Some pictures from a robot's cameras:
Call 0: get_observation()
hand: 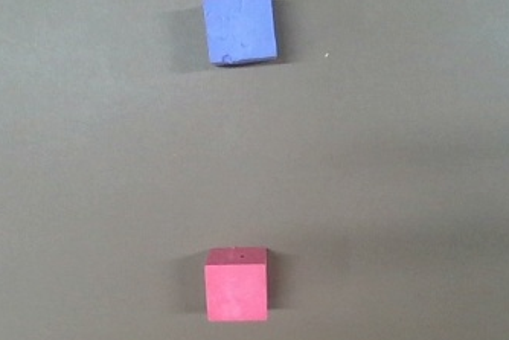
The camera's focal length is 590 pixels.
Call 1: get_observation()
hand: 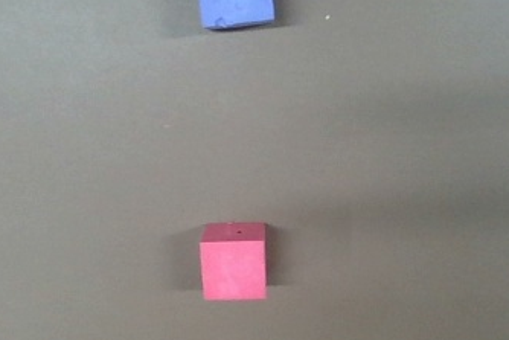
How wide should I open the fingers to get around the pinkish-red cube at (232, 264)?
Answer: 6.3 cm.
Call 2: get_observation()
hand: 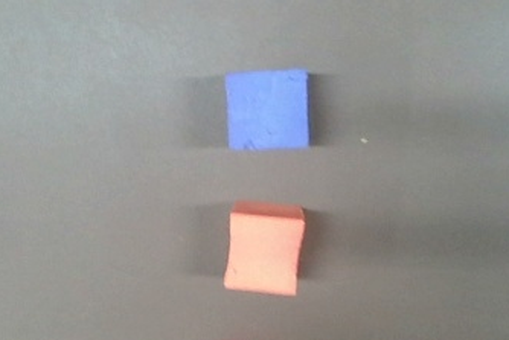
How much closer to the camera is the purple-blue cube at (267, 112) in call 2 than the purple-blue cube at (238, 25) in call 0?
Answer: 7.6 cm.
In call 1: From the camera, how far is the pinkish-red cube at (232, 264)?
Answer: 55.9 cm.
